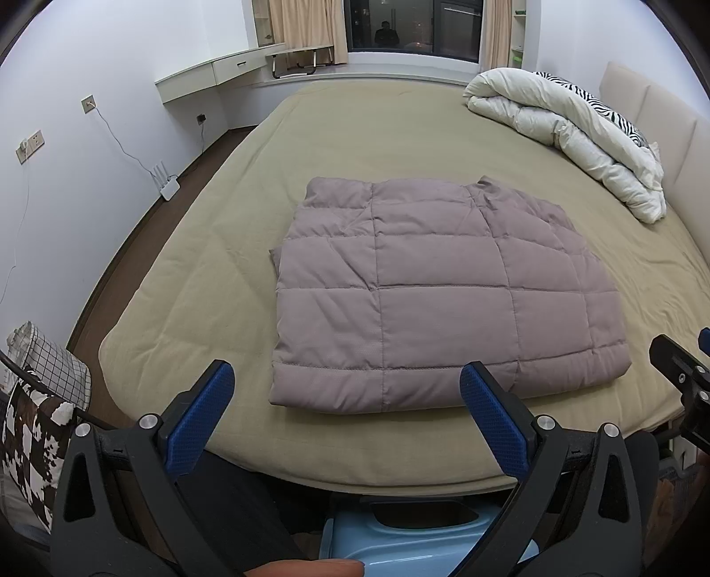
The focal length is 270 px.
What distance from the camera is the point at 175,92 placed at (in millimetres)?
1005

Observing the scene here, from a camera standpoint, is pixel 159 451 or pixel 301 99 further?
pixel 301 99

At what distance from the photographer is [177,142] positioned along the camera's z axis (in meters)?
1.296

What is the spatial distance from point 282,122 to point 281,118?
0.043m

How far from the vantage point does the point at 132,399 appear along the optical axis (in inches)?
8.11

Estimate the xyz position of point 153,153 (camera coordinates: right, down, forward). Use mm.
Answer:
(-1134, -791, 1120)

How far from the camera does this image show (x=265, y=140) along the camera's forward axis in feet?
1.811

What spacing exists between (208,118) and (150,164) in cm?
69.7

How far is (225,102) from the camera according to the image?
1.619 metres

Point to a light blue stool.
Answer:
(399, 546)

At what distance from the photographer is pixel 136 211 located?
1.092m

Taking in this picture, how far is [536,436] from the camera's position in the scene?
0.055m

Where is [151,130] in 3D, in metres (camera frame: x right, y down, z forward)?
(-1.131, -0.909, 1.033)

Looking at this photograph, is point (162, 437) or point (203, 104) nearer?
point (162, 437)

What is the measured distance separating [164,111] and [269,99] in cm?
82.5

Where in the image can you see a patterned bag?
[40, 408]

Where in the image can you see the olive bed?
[355,132]

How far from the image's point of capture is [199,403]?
73 millimetres

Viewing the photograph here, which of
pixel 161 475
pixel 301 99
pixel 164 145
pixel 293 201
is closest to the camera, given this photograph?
pixel 161 475

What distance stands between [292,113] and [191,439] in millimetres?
870
